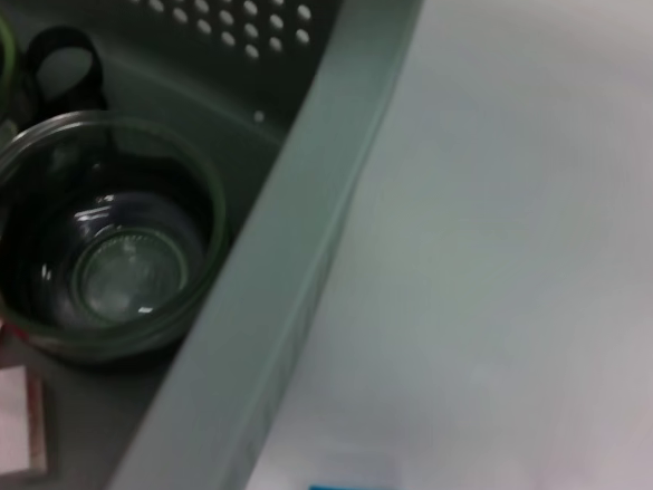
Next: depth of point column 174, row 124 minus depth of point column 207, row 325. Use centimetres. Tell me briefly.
Something like 18.7 centimeters.
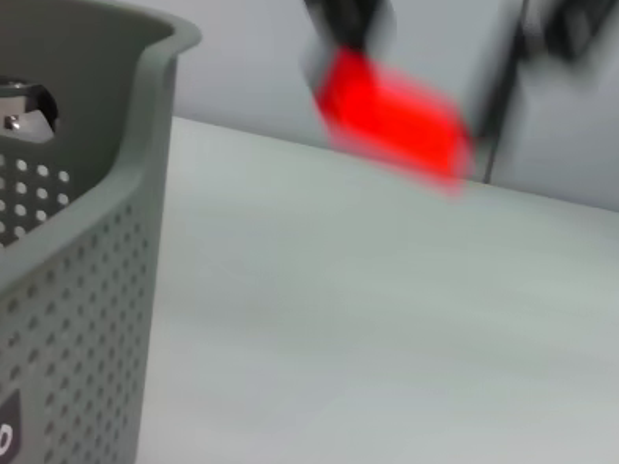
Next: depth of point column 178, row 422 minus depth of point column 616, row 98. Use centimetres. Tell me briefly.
Something like -38.0 centimeters.
